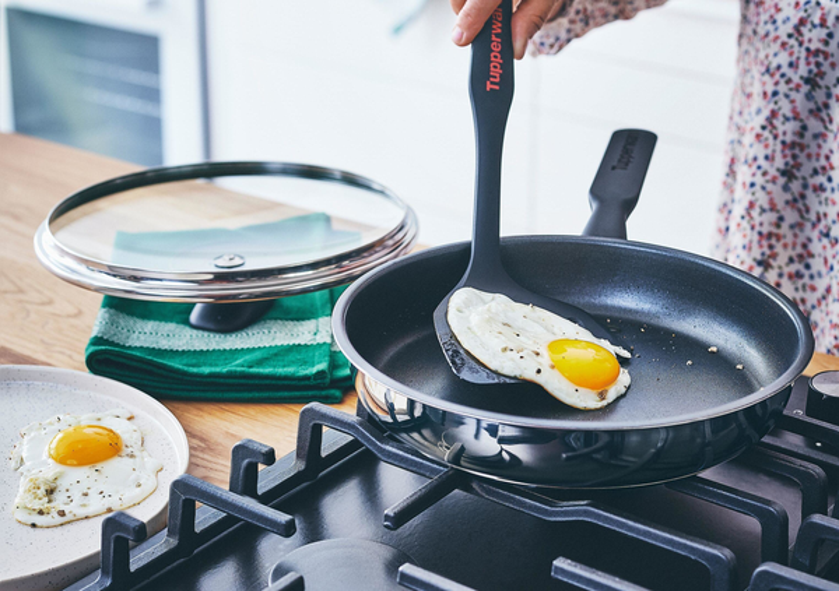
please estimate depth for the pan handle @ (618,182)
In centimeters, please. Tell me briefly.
The camera is 89.7 centimeters from the pan handle @ (618,182).
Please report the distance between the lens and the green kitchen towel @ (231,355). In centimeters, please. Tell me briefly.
About 91.2 centimeters from the camera.
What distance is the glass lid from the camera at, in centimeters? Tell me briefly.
Approximately 102.1 centimeters.
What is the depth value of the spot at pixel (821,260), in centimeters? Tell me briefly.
The camera is 116.4 centimeters from the spot at pixel (821,260).
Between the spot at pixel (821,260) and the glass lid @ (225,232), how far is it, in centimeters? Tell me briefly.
Just about 51.9 centimeters.
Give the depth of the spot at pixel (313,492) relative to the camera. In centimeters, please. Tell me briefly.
That's 75.2 centimeters.
